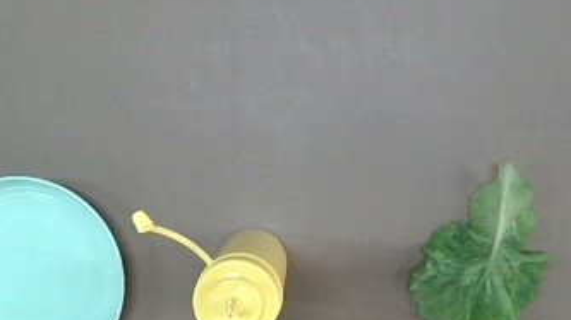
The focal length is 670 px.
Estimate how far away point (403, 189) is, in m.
0.626
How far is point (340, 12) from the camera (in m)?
0.620
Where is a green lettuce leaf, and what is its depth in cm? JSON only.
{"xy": [477, 276], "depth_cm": 60.7}
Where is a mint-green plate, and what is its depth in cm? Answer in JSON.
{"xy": [19, 271], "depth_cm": 63.1}
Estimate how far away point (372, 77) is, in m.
0.622
